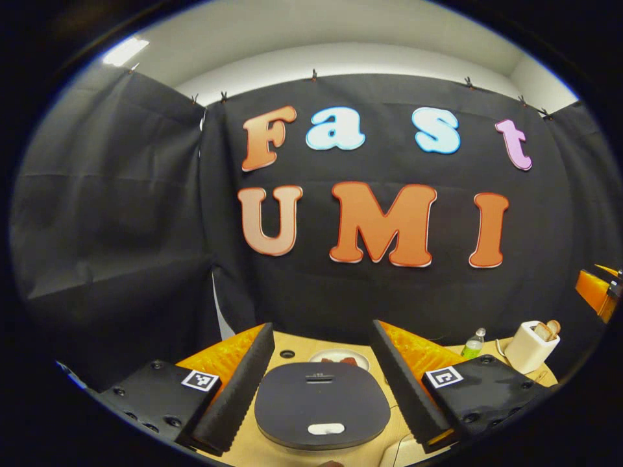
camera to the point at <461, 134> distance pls ~52.7 cm
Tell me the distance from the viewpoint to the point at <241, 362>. ~8.2 cm
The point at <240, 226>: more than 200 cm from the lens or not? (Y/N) N
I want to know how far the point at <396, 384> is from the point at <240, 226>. ~99.2 cm
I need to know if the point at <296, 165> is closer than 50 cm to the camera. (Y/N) N
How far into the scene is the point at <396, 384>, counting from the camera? ~7.2 cm
